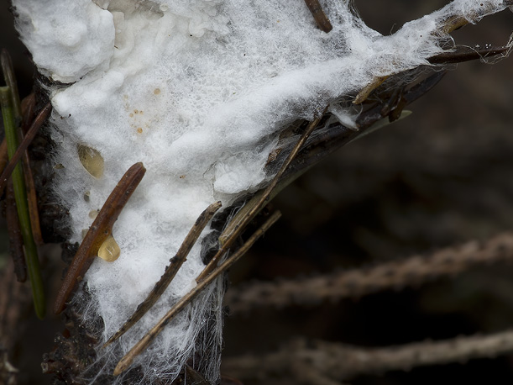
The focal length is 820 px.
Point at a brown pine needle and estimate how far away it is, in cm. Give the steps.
Position in the image: (254, 204)
Edges: (197, 282), (320, 113)
Span in pixels = sqrt((320 - 197)**2 + (282 - 113)**2) = 209 px
True span ~ 1.6 cm
Distance from the camera = focal length * true span / span in pixels = 820 * 1.6 / 209 = 6.3 cm
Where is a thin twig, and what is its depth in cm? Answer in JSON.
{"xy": [410, 266], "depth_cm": 8.3}
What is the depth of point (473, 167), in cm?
10.5
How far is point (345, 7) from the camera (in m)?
0.061
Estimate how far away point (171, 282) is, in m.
0.061
